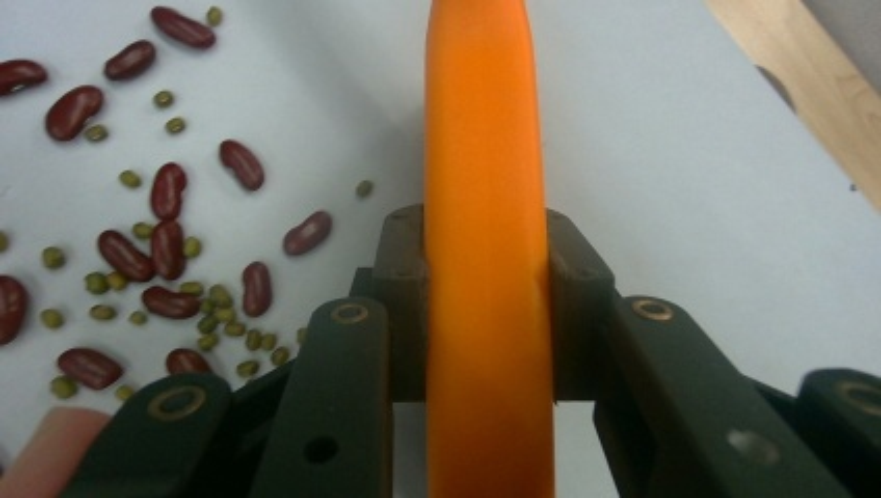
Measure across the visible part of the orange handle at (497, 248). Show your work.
Actual size ≈ 1.9 cm
Edge pixels: (424, 249), (547, 248)
Size in the image = √((547 - 424)² + (249 - 248)²) = 123 px
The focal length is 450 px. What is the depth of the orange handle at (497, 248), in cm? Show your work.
Depth = focal length × actual size / size in the image = 450 × 1.9 / 123 = 7.0 cm
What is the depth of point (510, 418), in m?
0.066
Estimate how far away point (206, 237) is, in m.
0.124
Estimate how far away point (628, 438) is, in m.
0.063
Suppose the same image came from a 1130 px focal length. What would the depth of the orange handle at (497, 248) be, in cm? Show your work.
Depth = focal length × actual size / size in the image = 1130 × 1.9 / 123 = 17.5 cm
